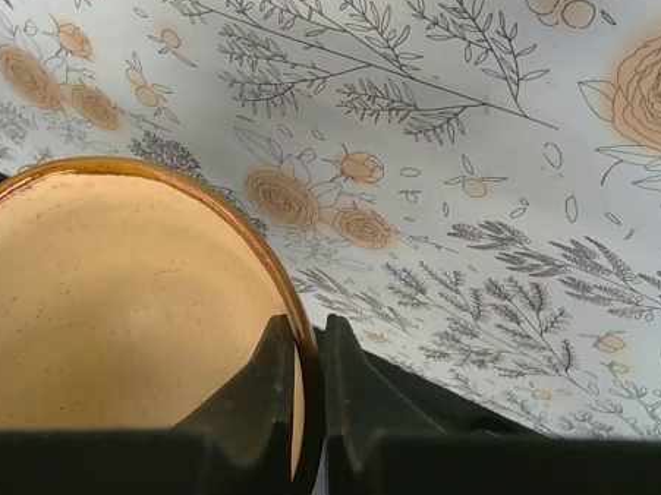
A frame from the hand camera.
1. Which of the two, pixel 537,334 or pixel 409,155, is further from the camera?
Pixel 537,334
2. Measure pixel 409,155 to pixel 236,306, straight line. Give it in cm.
10.1 centimeters
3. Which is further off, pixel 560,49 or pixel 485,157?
Pixel 485,157
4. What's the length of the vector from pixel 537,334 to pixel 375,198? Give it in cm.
10.1 centimeters
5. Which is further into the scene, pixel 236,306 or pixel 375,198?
Pixel 375,198
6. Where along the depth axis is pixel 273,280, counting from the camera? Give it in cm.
13.6 centimeters
